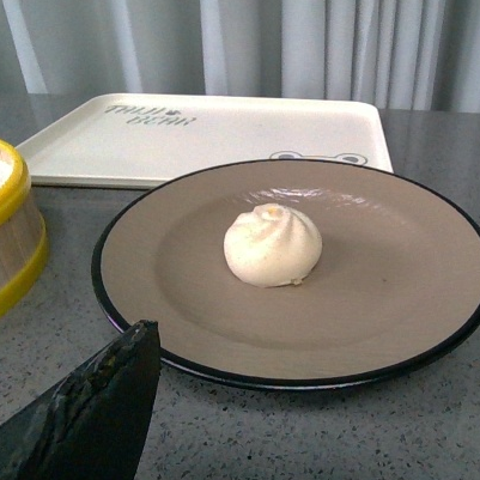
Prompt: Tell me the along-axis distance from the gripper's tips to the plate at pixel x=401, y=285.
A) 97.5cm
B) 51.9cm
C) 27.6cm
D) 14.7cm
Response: D) 14.7cm

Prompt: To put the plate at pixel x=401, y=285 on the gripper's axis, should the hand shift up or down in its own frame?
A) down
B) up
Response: A) down

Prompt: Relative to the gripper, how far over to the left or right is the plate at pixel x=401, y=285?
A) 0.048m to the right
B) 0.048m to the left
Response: A) 0.048m to the right

